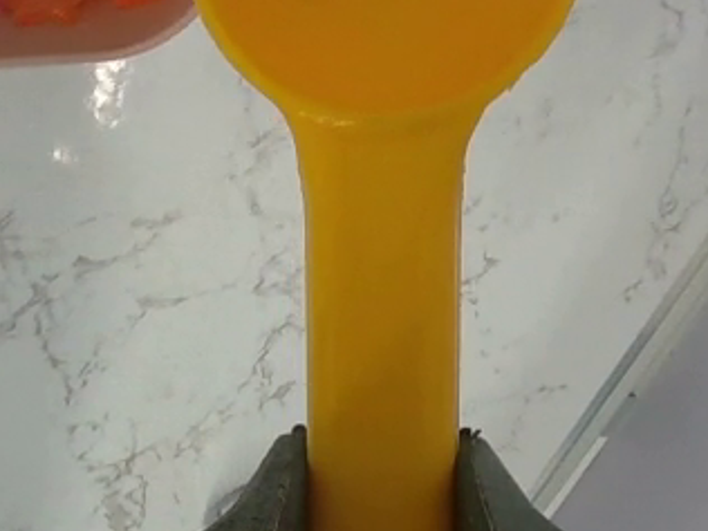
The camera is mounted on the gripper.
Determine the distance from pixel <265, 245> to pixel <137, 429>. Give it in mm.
98 mm
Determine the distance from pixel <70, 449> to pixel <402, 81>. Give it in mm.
285 mm
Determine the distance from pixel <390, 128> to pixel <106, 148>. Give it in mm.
191 mm
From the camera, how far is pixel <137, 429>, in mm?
353 mm
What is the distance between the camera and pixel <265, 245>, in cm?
31.8 cm
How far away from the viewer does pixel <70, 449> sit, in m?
0.352 m
